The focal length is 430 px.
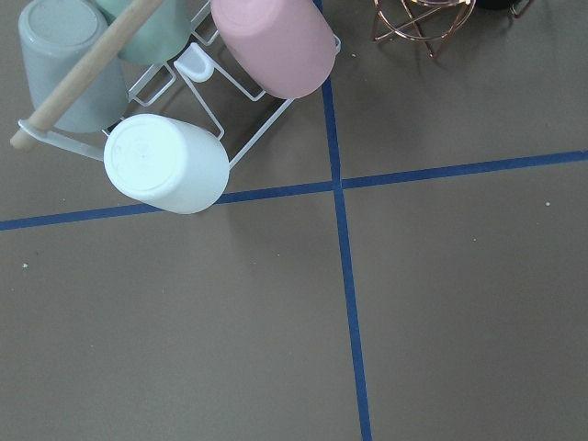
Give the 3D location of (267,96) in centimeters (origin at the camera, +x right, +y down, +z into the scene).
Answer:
(-2.7, -13.0, 43.7)

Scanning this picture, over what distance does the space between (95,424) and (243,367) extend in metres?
0.174

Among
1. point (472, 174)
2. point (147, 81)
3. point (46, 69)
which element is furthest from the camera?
point (147, 81)

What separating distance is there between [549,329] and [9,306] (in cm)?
55.9

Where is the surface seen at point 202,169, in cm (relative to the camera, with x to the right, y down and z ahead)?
(-6.6, -3.8, 30.6)

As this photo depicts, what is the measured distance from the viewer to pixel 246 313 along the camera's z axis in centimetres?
43.9

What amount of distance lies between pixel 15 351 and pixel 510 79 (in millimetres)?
587

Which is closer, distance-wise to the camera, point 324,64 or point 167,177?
point 167,177

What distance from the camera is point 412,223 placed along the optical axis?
0.423 metres

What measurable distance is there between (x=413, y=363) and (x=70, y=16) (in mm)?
414

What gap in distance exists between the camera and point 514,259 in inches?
16.29

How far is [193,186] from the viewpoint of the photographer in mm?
303

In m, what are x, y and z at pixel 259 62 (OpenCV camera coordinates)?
(-0.025, -0.117, 0.311)

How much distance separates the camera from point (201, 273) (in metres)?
0.443

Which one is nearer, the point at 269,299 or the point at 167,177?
the point at 167,177

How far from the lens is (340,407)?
1.408 feet

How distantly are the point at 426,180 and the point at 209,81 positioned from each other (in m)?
0.244

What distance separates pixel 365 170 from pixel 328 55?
0.122 metres

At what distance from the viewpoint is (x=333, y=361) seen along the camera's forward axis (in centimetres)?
43.0

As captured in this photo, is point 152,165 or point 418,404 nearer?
point 152,165

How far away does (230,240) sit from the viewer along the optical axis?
0.441m

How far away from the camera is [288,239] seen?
435mm

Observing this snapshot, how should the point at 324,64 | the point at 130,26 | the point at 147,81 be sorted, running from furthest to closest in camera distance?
1. the point at 147,81
2. the point at 324,64
3. the point at 130,26
